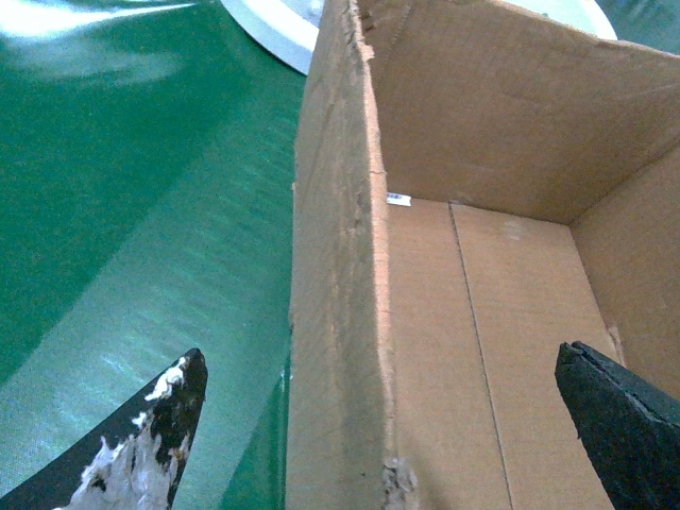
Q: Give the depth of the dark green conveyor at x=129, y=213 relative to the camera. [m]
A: 0.344
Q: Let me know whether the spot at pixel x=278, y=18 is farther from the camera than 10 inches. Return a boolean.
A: true
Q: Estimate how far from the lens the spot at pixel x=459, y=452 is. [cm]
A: 30.3
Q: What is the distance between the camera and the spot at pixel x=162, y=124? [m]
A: 0.397
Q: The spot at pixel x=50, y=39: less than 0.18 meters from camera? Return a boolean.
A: false
